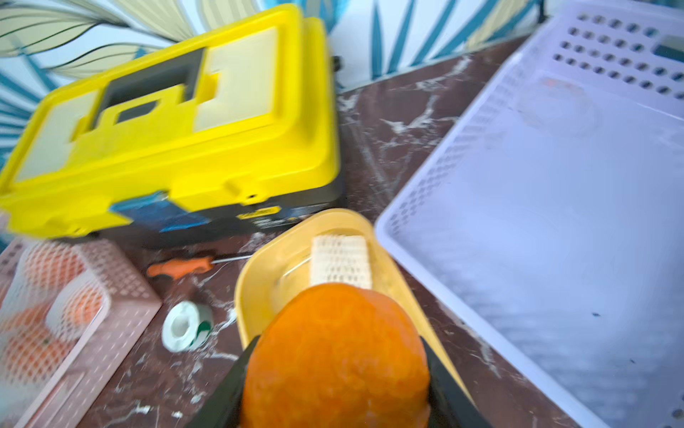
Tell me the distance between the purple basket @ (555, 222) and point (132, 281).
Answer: ~54.5 cm
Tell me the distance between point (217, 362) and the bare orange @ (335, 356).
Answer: ~31.4 cm
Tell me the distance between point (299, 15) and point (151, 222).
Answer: ~23.3 cm
